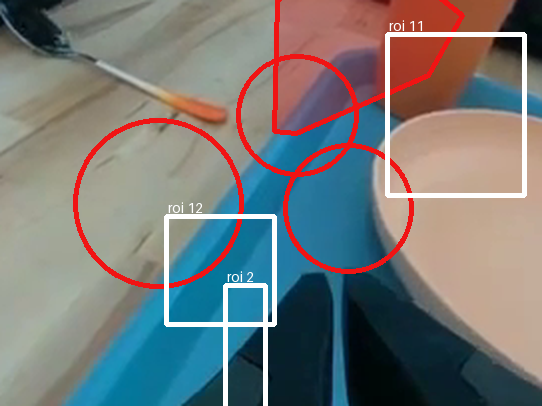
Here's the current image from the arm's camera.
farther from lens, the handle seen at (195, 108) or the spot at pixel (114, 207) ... The handle seen at (195, 108).
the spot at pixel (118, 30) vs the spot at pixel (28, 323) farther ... The spot at pixel (118, 30).
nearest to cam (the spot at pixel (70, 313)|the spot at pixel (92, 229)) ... The spot at pixel (70, 313).
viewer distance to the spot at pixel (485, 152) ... 40.4 cm.
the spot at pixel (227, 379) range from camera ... 6.9 cm.
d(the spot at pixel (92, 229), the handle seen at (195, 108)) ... 13.2 cm.
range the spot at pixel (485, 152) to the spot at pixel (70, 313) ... 27.0 cm.
